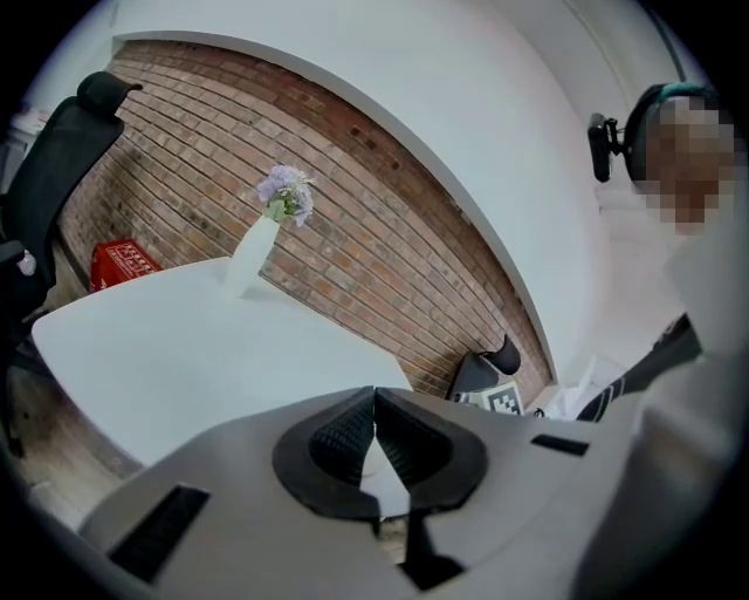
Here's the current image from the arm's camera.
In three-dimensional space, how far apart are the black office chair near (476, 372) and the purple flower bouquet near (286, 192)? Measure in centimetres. Around 113.1 cm.
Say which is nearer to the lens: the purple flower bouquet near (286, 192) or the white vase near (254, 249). The purple flower bouquet is nearer.
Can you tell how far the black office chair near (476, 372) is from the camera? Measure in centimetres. I'd estimate 87.6 cm.
